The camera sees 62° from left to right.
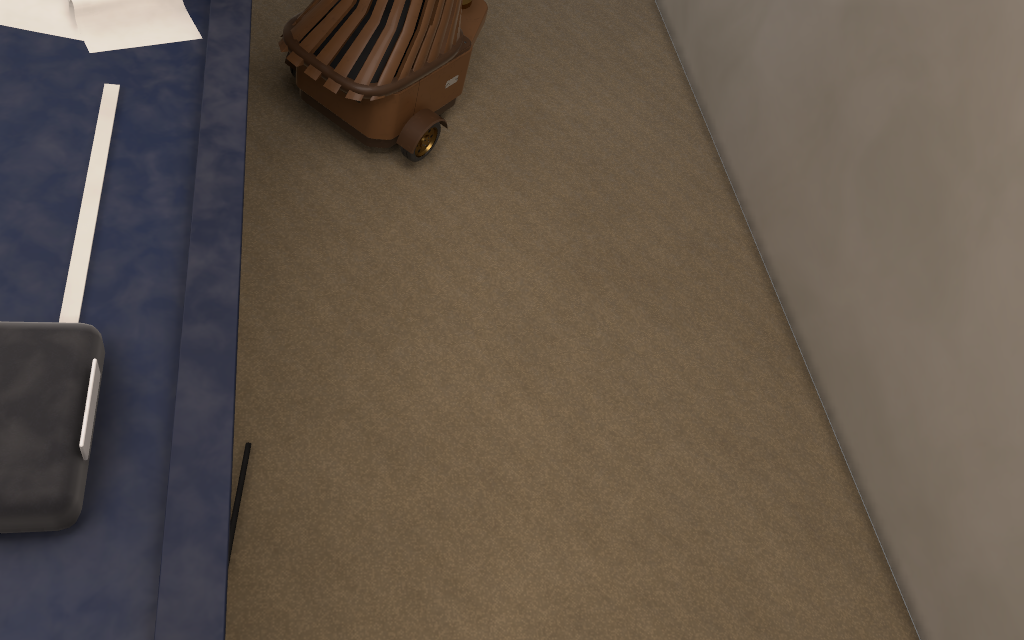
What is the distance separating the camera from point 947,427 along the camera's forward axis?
175.1 centimetres

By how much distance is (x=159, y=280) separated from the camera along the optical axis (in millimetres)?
1014

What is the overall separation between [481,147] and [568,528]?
114.2cm

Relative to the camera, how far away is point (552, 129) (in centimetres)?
253.8

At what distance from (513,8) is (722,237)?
1.100m

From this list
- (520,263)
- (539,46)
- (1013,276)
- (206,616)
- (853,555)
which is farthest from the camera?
(539,46)

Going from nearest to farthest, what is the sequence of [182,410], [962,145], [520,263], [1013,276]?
[182,410] < [1013,276] < [962,145] < [520,263]

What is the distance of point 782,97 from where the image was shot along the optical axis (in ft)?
7.669

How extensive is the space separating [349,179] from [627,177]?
808 millimetres

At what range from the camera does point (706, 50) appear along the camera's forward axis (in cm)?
275.0

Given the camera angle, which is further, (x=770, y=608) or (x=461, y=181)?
(x=461, y=181)

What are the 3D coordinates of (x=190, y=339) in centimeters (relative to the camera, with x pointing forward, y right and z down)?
(94.8, -35.7, 2.2)

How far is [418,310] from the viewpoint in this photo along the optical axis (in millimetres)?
2016

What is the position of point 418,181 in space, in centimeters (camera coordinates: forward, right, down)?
(227.3, -24.9, -36.9)

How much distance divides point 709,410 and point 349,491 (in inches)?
34.52

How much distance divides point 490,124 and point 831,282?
1045 mm

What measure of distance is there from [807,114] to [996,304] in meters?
0.792

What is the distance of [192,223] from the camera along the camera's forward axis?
3.428ft

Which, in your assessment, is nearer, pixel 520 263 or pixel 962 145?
pixel 962 145

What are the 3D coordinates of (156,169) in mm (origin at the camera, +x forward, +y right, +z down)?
(1115, -465, -197)

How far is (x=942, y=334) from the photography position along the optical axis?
1.769 metres

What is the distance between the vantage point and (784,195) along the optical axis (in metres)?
2.319

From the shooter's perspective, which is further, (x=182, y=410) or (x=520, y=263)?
(x=520, y=263)
